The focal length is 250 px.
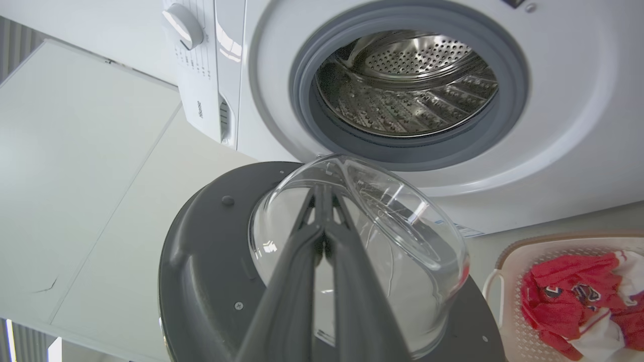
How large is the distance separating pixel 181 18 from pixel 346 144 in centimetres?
35.5

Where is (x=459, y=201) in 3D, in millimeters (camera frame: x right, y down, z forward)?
(308, 53, 541)

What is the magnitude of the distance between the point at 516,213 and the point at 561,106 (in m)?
0.305

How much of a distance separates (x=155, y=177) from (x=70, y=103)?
0.576 metres

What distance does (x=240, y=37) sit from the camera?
335 mm

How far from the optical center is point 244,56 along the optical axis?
35.7 centimetres

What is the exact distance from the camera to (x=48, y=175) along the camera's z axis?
1.028m

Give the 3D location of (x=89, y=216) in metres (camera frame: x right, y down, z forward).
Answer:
(-0.951, 0.164, 1.006)

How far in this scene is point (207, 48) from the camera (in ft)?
1.214

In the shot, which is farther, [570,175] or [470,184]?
[470,184]

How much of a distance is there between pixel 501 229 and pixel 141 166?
55.55 inches

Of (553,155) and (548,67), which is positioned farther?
(553,155)

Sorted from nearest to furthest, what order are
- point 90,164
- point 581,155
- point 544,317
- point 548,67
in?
point 548,67 < point 581,155 < point 544,317 < point 90,164

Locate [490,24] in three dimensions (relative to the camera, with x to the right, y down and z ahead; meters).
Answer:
(0.182, -0.163, 0.257)

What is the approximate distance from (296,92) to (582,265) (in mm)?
541

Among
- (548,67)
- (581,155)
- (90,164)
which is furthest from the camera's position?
(90,164)

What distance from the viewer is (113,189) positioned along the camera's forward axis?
3.552 feet

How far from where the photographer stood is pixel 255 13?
0.981 ft

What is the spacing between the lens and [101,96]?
122.8cm

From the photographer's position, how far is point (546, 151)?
0.369 meters

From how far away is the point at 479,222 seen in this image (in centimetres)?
60.8

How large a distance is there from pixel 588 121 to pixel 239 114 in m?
0.531

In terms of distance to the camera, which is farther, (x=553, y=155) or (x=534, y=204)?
(x=534, y=204)
